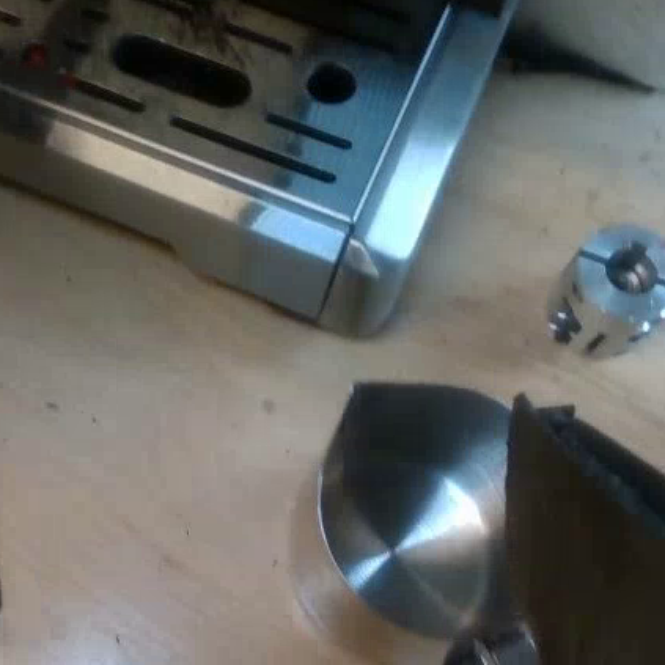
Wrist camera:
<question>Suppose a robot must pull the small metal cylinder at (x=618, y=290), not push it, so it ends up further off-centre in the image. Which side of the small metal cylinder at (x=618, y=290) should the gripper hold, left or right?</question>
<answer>right</answer>
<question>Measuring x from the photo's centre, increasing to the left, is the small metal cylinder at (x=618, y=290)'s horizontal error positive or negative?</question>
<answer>negative</answer>
